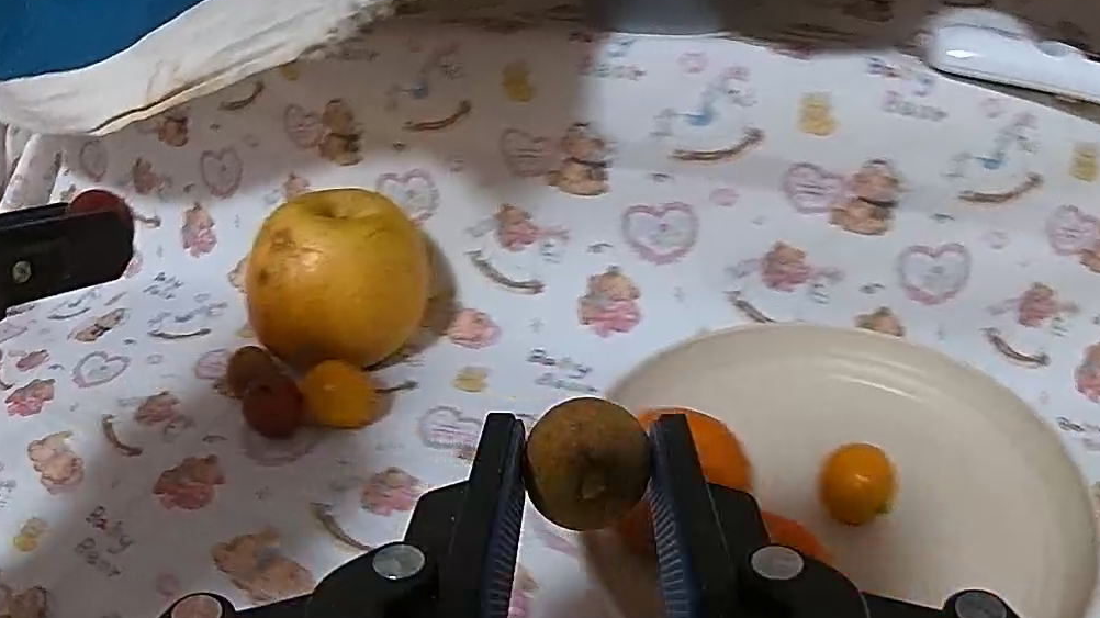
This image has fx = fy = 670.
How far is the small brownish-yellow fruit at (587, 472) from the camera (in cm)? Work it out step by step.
Actual size ≈ 2.4 cm
Endpoints: (587, 397), (587, 530)
Size in pixels = 530 − 397 = 133 px
Depth = focal length × actual size / size in pixels = 670 × 2.4 / 133 = 12.1 cm
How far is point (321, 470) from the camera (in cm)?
24.2
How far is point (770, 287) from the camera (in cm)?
31.1
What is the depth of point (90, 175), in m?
0.384
